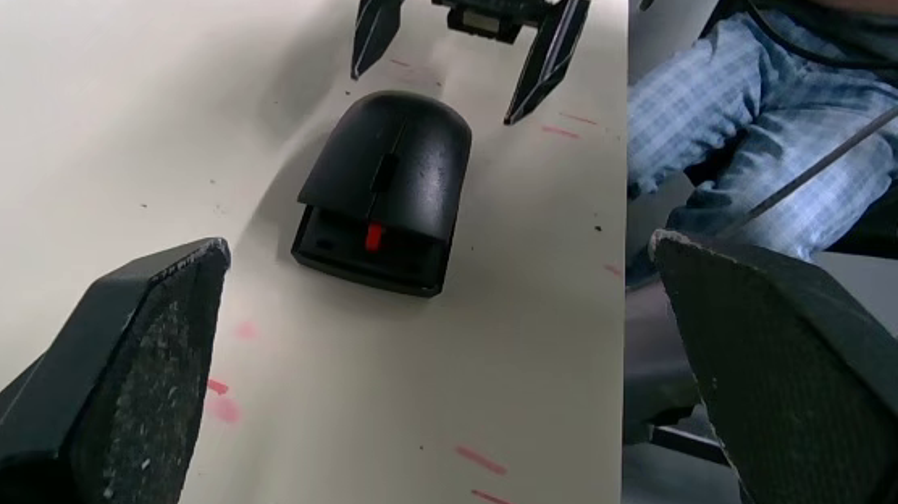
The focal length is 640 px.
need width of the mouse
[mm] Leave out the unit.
57
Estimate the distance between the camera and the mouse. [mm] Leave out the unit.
229
